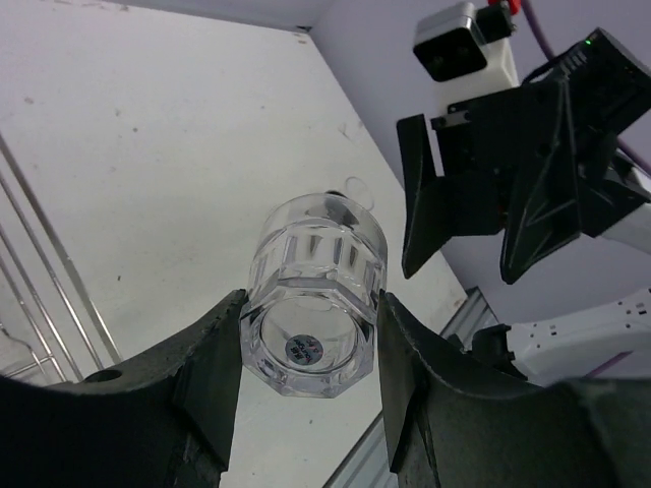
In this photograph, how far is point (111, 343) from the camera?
37.9 cm

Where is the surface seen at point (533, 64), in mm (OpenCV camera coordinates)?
(376, -340, 731)

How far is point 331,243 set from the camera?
14.8cm

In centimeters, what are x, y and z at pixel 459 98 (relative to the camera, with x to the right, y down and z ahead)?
(9.1, -10.7, 28.2)

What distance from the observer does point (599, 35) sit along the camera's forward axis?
10.76 inches

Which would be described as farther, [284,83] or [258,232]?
[284,83]

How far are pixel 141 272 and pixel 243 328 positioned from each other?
1.130 ft

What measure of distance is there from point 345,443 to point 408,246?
1.163ft

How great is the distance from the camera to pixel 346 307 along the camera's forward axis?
12.6cm

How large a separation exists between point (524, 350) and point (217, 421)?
0.549 m

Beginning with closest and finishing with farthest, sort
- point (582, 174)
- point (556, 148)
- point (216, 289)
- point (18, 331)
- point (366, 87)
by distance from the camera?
point (556, 148) → point (582, 174) → point (18, 331) → point (216, 289) → point (366, 87)

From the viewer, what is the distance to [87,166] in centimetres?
43.6

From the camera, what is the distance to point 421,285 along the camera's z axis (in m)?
0.784

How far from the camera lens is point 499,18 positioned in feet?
0.830

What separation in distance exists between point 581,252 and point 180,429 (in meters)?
0.882

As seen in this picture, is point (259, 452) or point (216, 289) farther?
point (216, 289)

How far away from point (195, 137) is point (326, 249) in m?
0.479

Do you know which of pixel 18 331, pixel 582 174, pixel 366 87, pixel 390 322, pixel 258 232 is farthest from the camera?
pixel 366 87

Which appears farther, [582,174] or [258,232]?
[258,232]

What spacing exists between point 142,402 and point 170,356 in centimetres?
2.6

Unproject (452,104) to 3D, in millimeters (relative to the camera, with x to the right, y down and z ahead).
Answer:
(87, -104, 286)

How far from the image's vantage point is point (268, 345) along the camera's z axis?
0.431 feet

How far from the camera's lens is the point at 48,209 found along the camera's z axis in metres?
0.390
